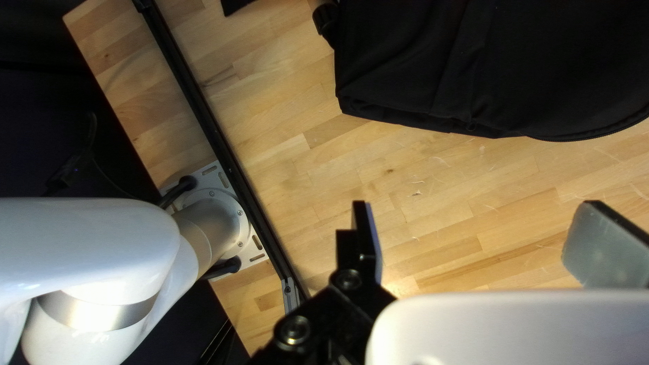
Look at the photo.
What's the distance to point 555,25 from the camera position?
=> About 408 mm from the camera.
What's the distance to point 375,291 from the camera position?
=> About 101 mm from the camera.
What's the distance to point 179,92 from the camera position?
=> About 574 mm from the camera.
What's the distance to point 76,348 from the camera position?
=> About 312 mm from the camera.
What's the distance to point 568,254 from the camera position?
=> About 148 mm from the camera.
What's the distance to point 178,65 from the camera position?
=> About 547 mm from the camera.
